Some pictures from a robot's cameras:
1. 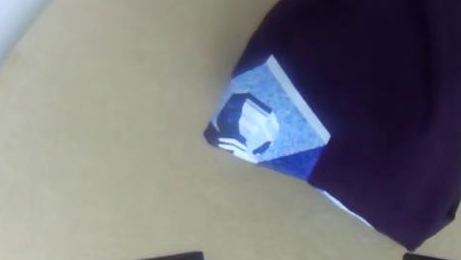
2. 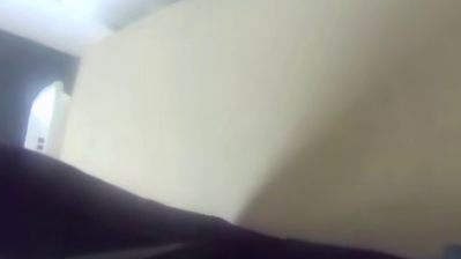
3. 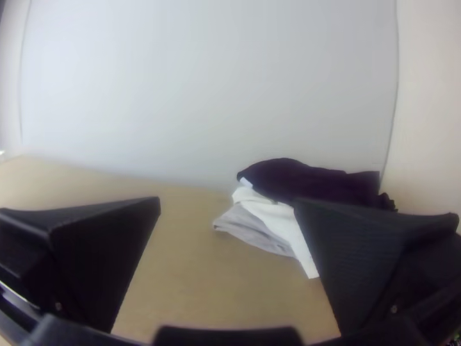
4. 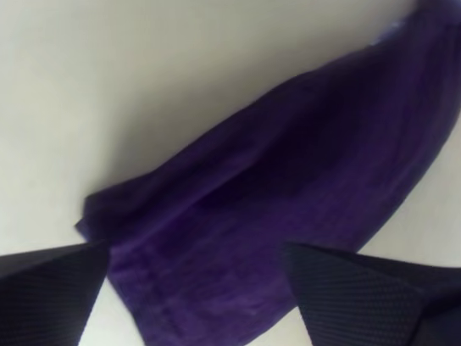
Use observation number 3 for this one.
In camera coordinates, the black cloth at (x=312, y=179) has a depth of 39.7 cm.
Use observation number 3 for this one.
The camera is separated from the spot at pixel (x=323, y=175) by 39.9 cm.
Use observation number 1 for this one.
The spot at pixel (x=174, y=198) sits 20.2 cm from the camera.
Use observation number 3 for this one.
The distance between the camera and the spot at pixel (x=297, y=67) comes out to 61.4 cm.
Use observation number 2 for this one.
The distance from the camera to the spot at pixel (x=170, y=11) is 51.5 cm.
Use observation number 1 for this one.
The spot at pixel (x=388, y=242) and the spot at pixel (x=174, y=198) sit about 13.0 cm from each other.
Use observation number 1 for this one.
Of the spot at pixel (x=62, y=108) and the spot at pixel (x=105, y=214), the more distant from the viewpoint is the spot at pixel (x=62, y=108).
